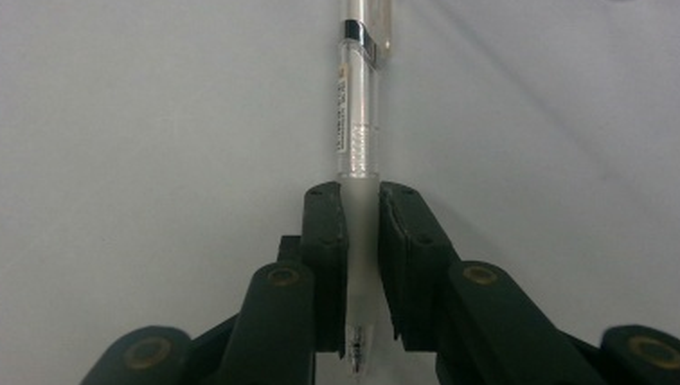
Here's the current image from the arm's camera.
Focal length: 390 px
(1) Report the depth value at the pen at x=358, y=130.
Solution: Estimated at 3.7 in.
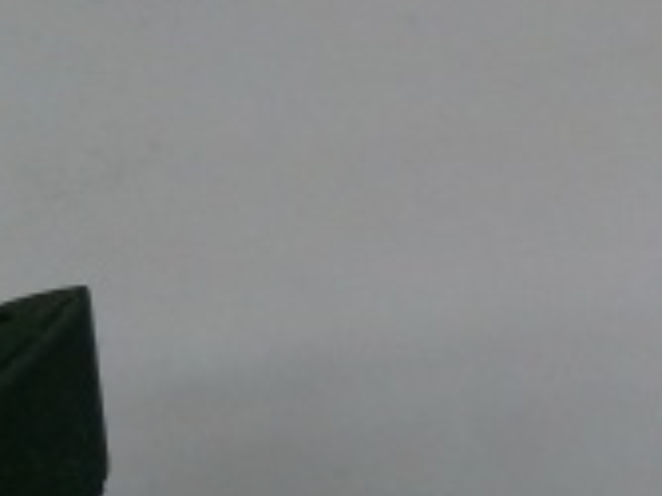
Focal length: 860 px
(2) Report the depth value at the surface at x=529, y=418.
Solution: Estimated at 7.1 in.
